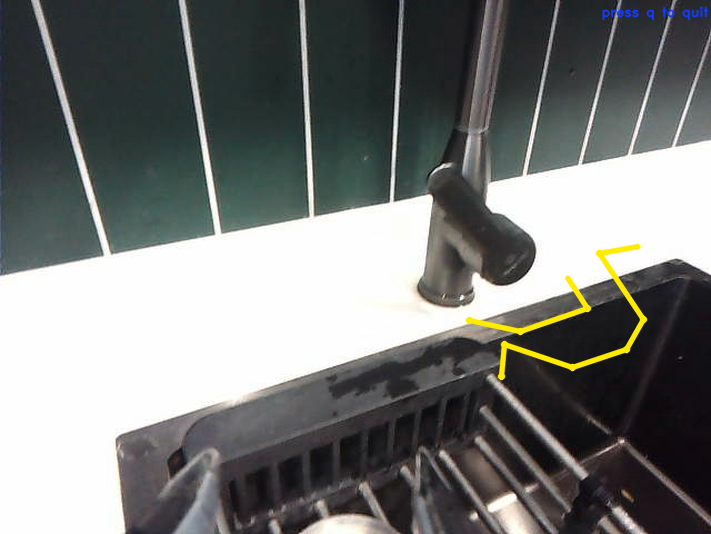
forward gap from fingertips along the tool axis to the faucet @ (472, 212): 257 mm
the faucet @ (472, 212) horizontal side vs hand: right
